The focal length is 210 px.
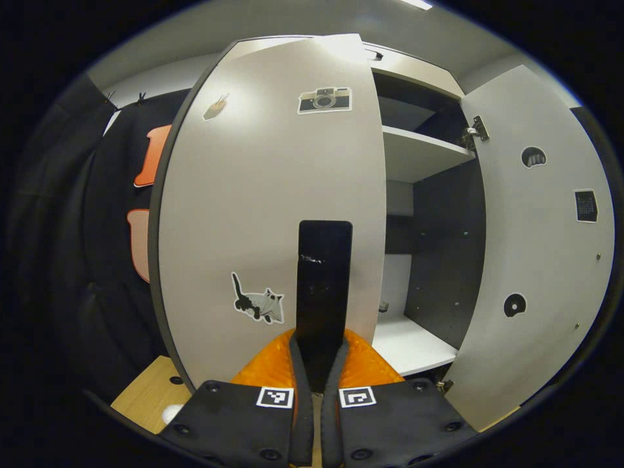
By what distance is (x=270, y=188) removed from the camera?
0.558ft

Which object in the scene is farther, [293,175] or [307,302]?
[293,175]

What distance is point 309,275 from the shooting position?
0.104 metres

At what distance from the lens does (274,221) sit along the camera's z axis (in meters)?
0.169

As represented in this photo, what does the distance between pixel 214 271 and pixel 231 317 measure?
52 millimetres

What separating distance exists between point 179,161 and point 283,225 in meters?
0.141

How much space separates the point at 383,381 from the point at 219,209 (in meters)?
0.182

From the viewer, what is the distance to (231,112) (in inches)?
6.84

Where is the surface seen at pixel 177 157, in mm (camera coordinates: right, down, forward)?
(-143, -93, 174)

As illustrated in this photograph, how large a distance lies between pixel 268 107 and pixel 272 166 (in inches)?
3.14

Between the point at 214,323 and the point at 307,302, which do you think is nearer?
the point at 307,302

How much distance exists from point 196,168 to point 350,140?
150 millimetres

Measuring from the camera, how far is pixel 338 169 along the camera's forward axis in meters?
0.169

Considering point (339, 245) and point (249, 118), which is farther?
point (249, 118)

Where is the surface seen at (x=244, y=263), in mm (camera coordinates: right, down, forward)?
(-58, 29, 170)

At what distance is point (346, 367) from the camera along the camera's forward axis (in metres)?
0.076

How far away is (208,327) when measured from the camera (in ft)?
0.557

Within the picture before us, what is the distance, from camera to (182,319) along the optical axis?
0.561 ft

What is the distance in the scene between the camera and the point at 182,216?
0.173 meters

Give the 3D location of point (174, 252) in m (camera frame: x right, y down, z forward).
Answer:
(-0.136, 0.020, 0.172)

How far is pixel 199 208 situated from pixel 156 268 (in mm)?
91
